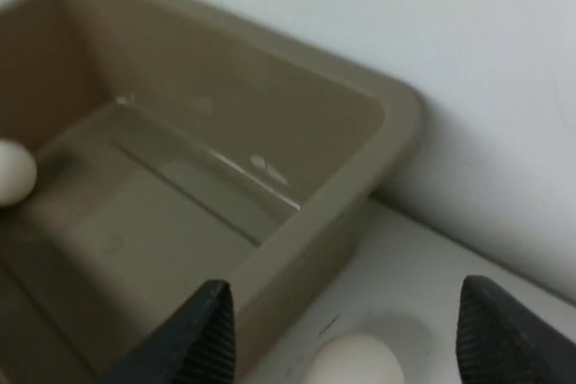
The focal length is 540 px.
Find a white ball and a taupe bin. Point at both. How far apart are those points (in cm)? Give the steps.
White ball: pixel (0, 166), depth ≈ 33.4 cm
Taupe bin: pixel (218, 139), depth ≈ 35.1 cm
Gap in the image plane ≈ 13.1 cm
Depth gap = 35.1 − 33.4 = 1.7 cm
Distance = √(gap in the image plane² + depth gap²) = √(13.1² + 1.7²) = 13.2 cm
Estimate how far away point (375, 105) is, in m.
0.218
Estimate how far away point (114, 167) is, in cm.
35.4
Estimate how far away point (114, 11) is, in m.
0.361
